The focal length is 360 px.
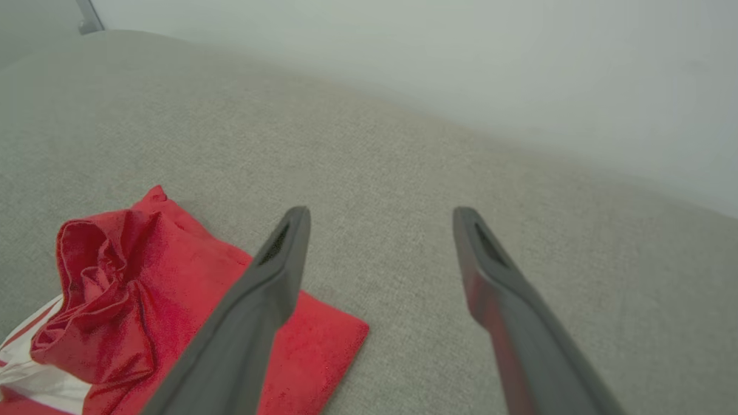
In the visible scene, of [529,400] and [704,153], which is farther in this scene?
[704,153]

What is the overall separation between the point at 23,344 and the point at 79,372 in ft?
0.293

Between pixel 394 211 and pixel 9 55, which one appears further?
pixel 9 55

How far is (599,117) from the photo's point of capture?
500 mm

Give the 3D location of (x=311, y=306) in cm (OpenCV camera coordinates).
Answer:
(-4.0, 6.8, 25.5)

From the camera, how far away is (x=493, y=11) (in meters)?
0.476

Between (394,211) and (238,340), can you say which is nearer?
(238,340)

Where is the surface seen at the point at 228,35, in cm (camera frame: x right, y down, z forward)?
(-29.4, -36.1, 74.5)

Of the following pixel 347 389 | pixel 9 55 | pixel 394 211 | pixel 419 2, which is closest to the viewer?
pixel 347 389

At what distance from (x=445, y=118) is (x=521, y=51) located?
0.166 m

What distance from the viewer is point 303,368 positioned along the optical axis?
0.230 m

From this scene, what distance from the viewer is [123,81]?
18.44 inches

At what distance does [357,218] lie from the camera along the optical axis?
311mm

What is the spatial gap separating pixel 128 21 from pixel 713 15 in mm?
1144

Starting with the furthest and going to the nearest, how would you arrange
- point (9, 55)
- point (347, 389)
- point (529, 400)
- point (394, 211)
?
point (9, 55) → point (394, 211) → point (347, 389) → point (529, 400)

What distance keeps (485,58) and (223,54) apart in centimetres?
39.6

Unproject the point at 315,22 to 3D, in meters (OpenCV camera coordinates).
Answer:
(-0.093, -0.325, 0.620)

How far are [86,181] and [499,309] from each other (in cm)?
39.9

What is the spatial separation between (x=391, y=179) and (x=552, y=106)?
1.085 feet

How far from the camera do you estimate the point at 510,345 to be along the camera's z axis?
0.071 m

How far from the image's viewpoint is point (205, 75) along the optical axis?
484mm

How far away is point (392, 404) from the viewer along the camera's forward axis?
8.72 inches

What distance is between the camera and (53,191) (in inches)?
13.10
